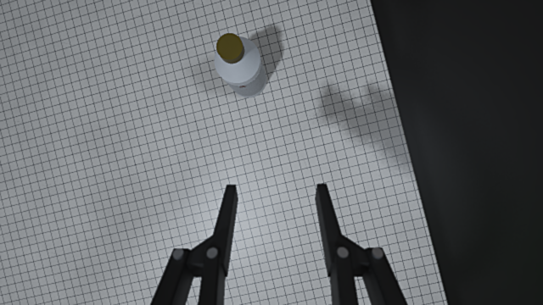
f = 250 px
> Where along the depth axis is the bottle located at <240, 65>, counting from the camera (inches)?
11.6 in
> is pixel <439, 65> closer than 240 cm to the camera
Yes
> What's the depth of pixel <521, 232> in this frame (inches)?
38.0 in
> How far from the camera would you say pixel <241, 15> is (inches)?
16.1 in
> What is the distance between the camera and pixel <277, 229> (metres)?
0.411 m
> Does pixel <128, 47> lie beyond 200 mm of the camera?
Yes
